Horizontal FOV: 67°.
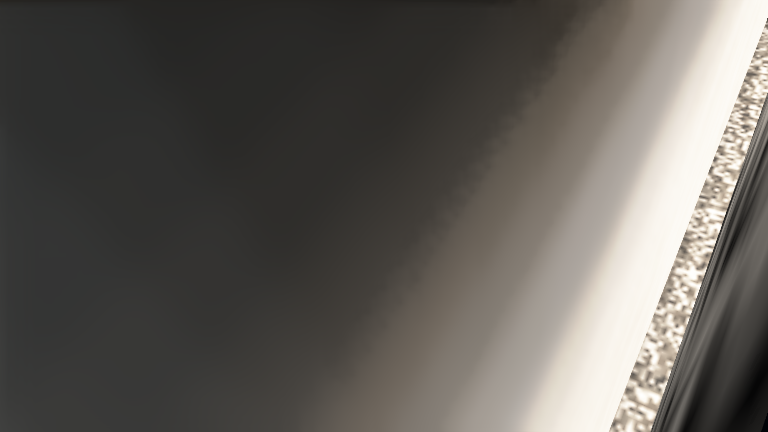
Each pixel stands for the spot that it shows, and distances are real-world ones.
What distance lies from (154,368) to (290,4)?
0.04m

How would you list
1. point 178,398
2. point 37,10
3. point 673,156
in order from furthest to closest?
point 673,156 → point 178,398 → point 37,10

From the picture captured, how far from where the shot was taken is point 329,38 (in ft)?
0.24

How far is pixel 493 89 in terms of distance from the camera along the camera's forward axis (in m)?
0.12

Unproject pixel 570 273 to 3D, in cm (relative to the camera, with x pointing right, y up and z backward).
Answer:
(8.7, -2.7, -27.3)

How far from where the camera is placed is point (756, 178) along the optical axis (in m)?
0.07

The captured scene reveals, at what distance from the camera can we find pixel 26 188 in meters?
0.05

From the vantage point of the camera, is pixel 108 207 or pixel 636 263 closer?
pixel 108 207

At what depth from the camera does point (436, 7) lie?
0.310ft

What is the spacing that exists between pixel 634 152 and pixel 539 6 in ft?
0.73

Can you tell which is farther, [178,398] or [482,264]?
[482,264]

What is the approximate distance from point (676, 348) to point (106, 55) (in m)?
1.52

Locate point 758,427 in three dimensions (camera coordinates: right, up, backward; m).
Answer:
(0.011, -0.006, -0.017)

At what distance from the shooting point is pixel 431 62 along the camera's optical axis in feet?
0.32

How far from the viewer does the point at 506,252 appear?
172mm

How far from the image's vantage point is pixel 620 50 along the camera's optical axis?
8.61 inches

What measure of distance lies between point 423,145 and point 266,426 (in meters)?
0.05

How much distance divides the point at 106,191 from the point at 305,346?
1.83 inches

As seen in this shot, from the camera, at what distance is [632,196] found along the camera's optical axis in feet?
1.25

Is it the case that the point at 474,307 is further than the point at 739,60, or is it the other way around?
the point at 739,60

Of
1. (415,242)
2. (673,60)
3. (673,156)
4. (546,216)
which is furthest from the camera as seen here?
(673,156)

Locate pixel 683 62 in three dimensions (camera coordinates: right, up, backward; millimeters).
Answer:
(201, 103, -394)

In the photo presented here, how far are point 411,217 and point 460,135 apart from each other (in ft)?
0.07
